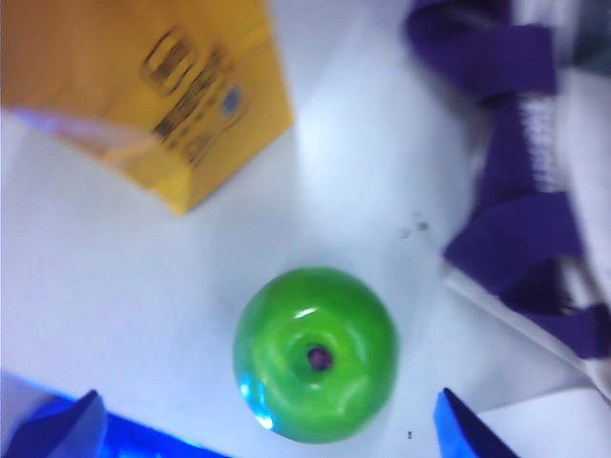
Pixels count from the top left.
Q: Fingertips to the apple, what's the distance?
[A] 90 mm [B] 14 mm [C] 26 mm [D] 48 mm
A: A
